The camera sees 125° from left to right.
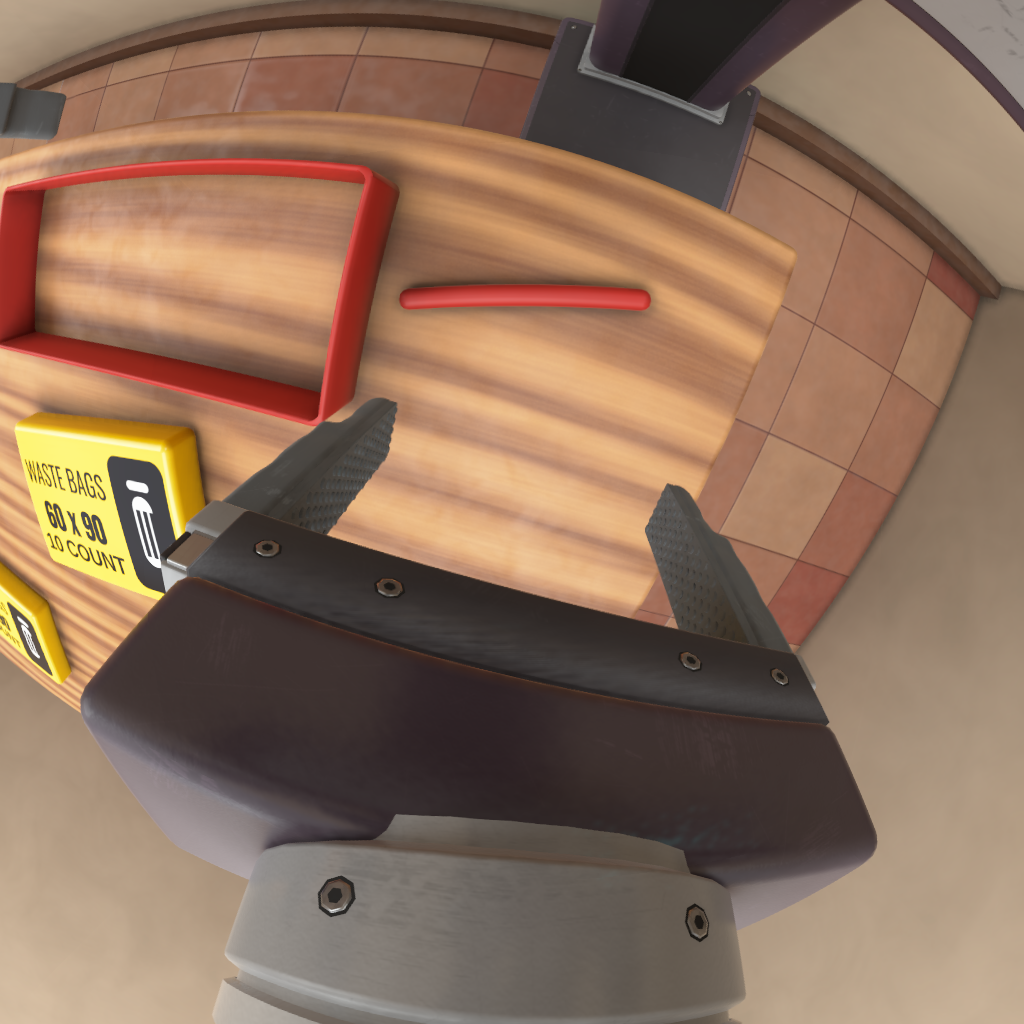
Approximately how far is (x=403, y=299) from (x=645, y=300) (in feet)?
0.555

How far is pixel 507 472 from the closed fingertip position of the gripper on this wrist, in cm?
19.5

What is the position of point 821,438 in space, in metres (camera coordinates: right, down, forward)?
(0.854, -0.203, 1.094)

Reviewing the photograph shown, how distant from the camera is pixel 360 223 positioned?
0.241 meters

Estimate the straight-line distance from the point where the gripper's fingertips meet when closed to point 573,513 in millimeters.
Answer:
214

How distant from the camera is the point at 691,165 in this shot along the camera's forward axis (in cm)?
63.4

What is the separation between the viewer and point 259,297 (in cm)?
31.6

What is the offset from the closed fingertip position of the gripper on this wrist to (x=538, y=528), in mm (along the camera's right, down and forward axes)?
(17, 31, 217)

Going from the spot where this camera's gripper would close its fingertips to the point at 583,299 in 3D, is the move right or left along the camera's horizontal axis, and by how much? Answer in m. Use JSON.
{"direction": "right", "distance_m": 0.043}

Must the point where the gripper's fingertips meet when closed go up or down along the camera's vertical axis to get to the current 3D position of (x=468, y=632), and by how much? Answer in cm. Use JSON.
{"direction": "down", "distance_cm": 3.4}

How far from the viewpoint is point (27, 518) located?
45.0 centimetres

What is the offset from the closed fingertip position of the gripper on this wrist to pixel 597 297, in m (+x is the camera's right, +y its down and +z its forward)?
(0.052, -0.129, 0.111)

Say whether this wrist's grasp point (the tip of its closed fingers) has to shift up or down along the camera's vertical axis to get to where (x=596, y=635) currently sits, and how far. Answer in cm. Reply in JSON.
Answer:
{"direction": "down", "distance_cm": 3.7}

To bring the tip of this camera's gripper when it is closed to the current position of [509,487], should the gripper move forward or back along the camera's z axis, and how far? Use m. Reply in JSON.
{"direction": "forward", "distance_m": 0.200}

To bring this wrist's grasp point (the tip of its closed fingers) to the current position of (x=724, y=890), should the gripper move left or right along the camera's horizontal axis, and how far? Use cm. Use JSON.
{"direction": "right", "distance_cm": 1.7}

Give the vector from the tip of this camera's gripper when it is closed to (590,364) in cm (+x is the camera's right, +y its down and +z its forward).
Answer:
(5.2, -9.2, 14.9)

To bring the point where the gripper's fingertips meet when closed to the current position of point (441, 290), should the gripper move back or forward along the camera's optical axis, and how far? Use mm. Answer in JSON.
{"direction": "forward", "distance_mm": 116}

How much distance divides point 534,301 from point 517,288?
0.049 ft

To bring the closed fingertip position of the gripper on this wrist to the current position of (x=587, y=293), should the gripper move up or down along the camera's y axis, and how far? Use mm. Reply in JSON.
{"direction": "up", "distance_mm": 132}
